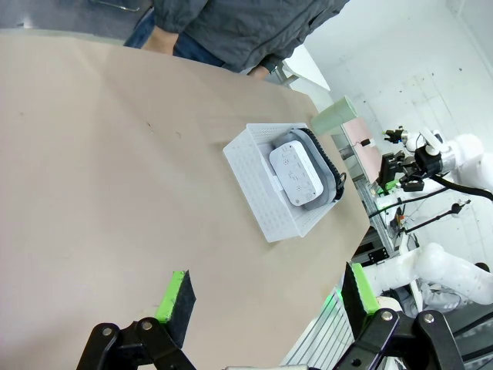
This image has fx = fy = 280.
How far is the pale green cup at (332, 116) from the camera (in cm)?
98.7
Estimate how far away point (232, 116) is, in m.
0.583
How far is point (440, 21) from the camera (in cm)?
186.7
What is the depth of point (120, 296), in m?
0.268
